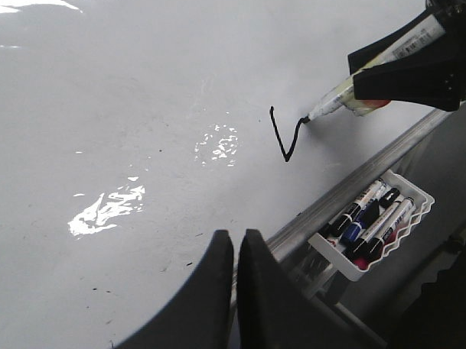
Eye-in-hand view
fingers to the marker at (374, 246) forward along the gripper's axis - 31.8 cm
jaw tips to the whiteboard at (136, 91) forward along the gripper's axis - 12.8 cm
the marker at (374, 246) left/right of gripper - Right
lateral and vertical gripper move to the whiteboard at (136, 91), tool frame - 5.9 cm left / 2.6 cm up
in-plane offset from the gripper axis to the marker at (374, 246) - 18.1 cm right / 21.7 cm down
